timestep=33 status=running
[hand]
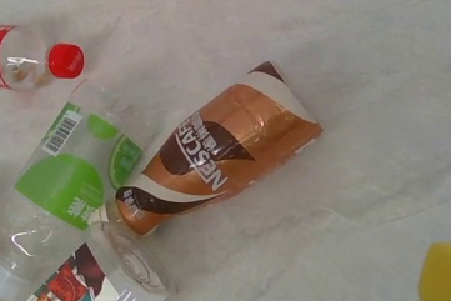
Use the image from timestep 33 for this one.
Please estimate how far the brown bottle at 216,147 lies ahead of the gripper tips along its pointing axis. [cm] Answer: Approximately 17.6 cm
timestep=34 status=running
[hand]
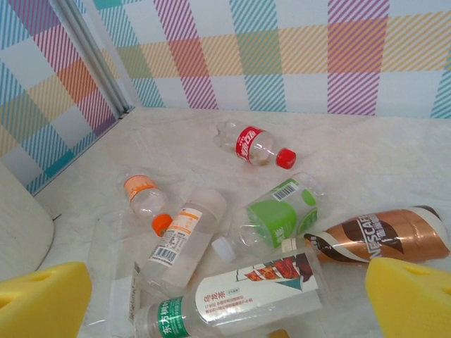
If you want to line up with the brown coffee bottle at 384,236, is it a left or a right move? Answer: Right
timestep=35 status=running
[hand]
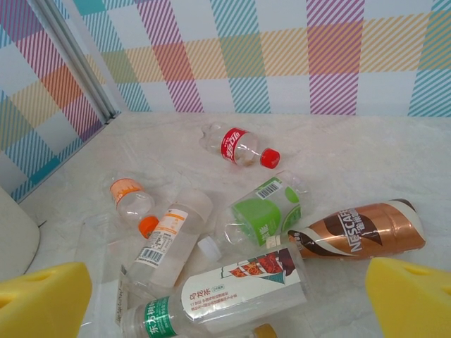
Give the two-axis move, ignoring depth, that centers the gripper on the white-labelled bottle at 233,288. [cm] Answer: 0.9 cm to the right / 15.1 cm down
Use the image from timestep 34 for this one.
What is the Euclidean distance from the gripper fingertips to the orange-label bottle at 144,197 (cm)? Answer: Approximately 34.8 cm
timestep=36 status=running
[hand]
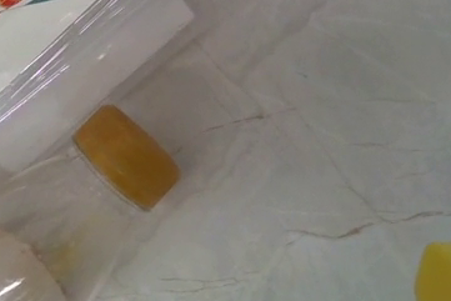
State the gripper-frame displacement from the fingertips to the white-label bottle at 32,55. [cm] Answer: 4.6 cm to the left / 0.9 cm up / 8.4 cm forward
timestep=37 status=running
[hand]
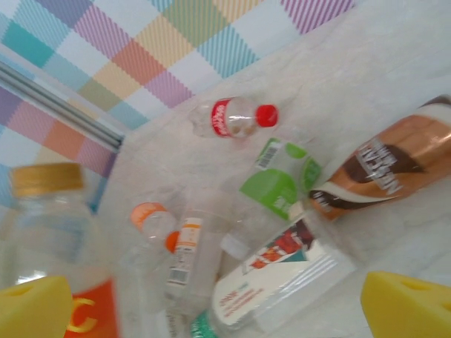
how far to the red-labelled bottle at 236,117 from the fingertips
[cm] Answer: Approximately 34.6 cm
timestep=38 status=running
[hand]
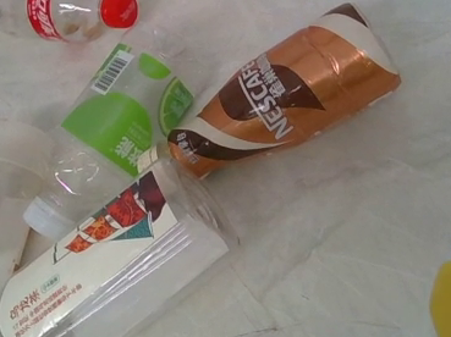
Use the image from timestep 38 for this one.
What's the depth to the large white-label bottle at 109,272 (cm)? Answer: Approximately 24.2 cm
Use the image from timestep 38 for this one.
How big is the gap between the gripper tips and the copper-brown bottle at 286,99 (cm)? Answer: Approximately 18.2 cm
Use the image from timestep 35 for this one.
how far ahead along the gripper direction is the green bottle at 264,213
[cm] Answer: Approximately 21.6 cm
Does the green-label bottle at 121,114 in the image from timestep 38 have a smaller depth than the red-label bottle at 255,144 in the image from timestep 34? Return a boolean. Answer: True
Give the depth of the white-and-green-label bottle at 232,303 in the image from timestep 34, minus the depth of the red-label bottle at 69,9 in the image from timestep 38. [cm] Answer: -14.7 cm
